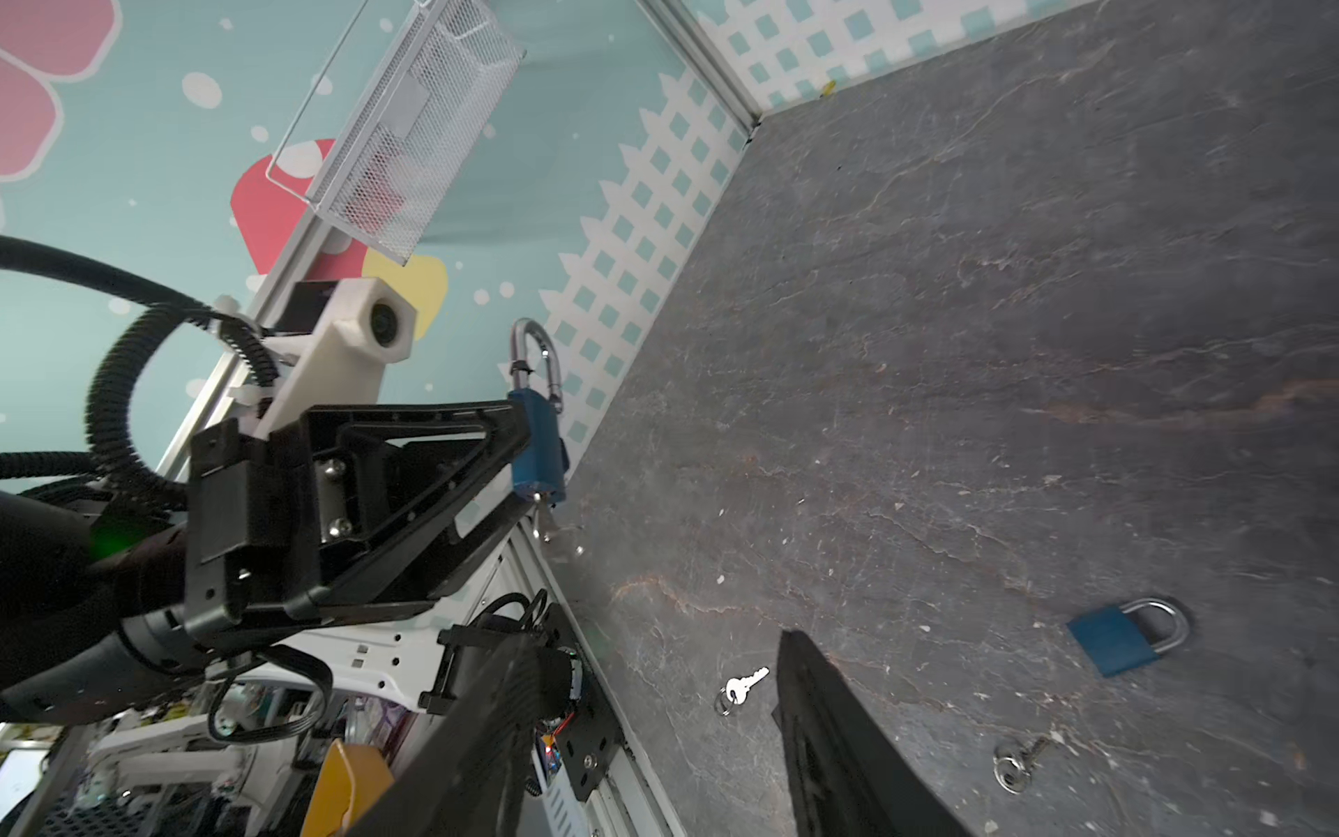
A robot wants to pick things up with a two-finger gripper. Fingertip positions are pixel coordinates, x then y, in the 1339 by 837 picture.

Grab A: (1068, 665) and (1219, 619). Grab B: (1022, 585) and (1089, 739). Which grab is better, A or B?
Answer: A

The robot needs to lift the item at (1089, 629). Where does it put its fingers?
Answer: [[1092, 587], [1177, 691]]

